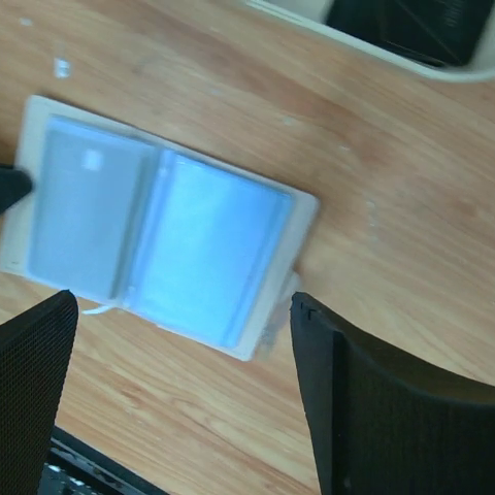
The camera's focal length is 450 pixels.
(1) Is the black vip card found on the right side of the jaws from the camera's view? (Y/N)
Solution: Y
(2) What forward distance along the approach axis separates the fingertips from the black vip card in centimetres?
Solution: ~10.0 cm
